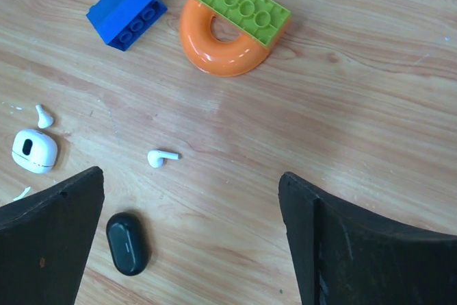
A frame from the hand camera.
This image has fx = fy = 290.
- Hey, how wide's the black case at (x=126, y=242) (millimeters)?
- Approximately 38 millimeters.
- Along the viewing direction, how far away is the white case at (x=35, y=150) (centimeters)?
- Approximately 32.4 centimeters.
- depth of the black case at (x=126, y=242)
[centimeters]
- Approximately 29.8 centimeters.
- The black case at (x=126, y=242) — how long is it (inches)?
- Approximately 2.6 inches.
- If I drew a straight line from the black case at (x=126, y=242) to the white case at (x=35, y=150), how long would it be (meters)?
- Approximately 0.145 meters.
